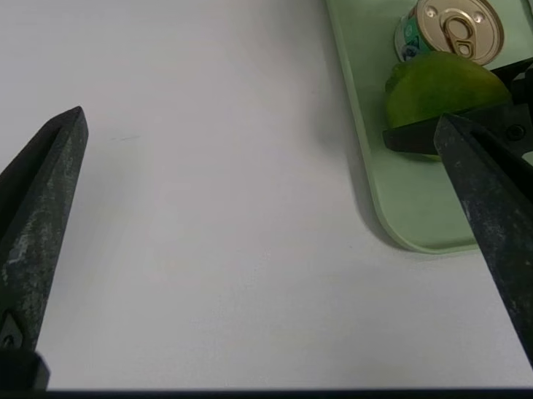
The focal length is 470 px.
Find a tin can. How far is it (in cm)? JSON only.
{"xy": [452, 22], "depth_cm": 32.0}
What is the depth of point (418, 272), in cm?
29.1
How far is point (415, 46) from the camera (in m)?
0.319
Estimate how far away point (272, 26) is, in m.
0.335
